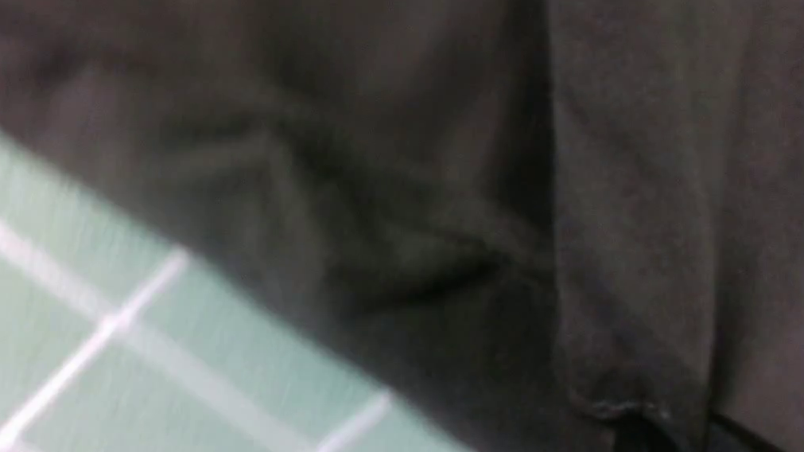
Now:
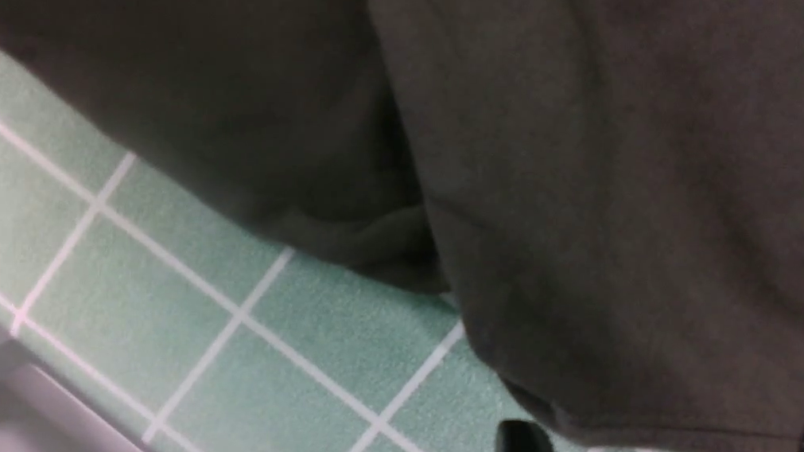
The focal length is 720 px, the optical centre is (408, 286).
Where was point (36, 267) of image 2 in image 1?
out of view
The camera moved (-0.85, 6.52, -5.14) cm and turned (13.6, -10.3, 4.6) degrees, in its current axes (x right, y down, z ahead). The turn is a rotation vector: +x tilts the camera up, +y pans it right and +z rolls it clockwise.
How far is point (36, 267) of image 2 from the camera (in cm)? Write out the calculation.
Same point in image 1: out of view, so can't triangulate
Estimated depth ~ 19.5 cm
